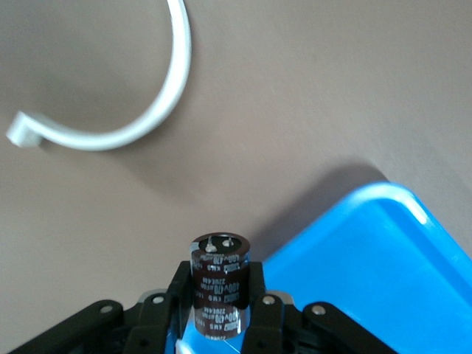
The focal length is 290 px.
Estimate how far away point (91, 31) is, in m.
0.219
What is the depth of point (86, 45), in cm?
22.2
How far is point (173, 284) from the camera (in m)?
0.134
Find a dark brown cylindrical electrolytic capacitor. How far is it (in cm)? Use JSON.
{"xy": [220, 254], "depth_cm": 13.6}
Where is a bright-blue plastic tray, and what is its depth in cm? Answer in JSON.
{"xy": [377, 257], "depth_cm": 26.9}
